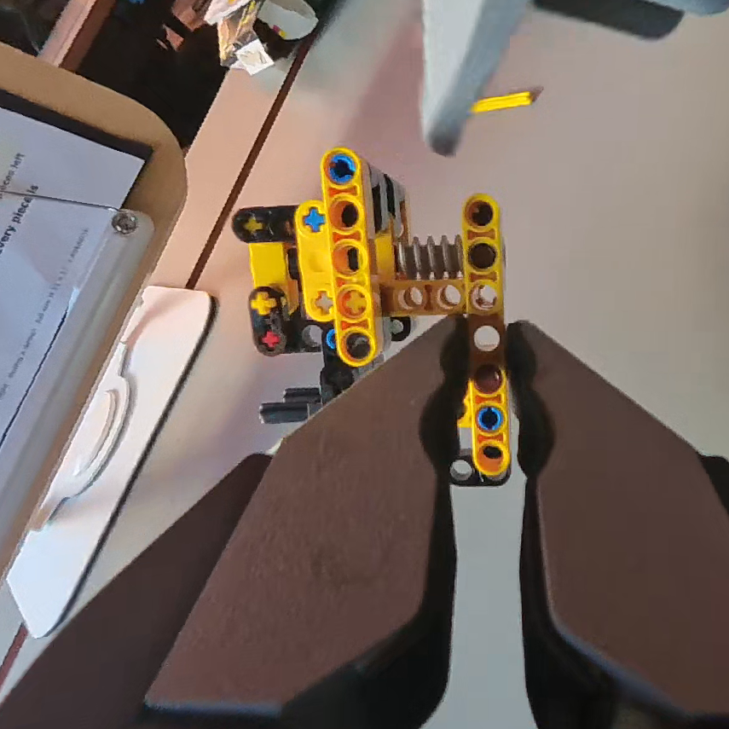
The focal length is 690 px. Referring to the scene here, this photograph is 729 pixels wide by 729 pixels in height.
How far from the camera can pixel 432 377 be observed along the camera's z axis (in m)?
0.111

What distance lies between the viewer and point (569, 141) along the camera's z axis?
0.251 m

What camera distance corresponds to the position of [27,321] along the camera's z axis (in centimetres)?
37.5

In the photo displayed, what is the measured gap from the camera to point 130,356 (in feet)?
1.720

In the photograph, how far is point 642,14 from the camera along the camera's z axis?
15.6 cm

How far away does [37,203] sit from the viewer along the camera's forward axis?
392mm

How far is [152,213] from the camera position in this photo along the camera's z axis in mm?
401

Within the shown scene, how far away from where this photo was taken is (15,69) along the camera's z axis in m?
0.415

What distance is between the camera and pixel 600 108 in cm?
24.4
